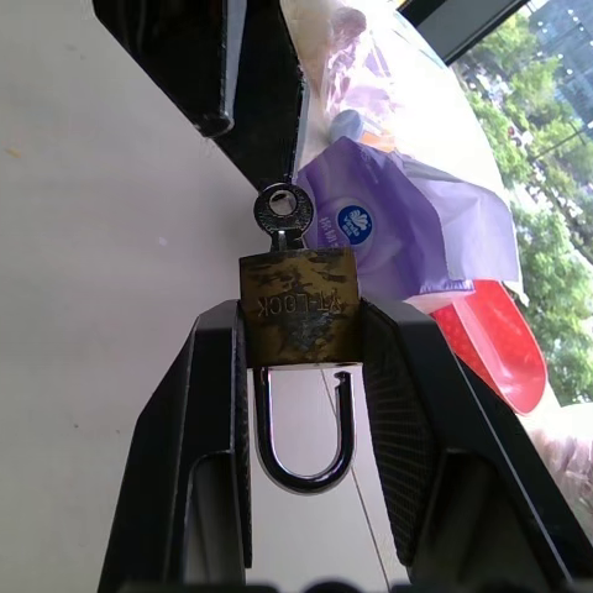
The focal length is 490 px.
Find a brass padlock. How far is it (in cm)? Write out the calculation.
Position in the image: (300, 293)
Opposite edges: (240, 277), (354, 272)
Apparent size = √((354 − 240)² + (277 − 272)²) = 114 px
Physical size ≈ 2.3 cm
Depth = focal length × physical size ÷ apparent size = 490 × 2.3 ÷ 114 = 9.9 cm
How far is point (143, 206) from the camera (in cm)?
26.1
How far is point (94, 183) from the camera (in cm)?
24.7
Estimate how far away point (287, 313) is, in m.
0.093
